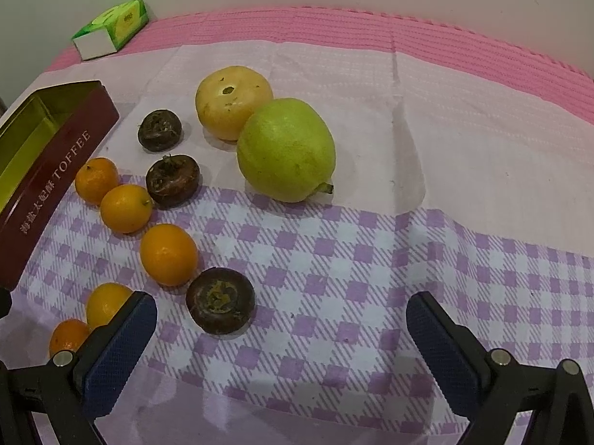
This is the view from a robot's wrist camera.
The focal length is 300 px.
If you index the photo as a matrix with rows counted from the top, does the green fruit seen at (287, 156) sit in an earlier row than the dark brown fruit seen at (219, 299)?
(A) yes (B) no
A

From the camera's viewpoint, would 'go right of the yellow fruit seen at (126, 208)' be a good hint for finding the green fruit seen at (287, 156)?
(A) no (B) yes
B

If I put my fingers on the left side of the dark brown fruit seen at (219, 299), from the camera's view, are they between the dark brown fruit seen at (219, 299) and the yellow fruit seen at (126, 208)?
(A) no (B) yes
B

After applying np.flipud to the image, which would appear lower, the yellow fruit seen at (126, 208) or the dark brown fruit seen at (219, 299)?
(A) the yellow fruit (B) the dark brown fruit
A

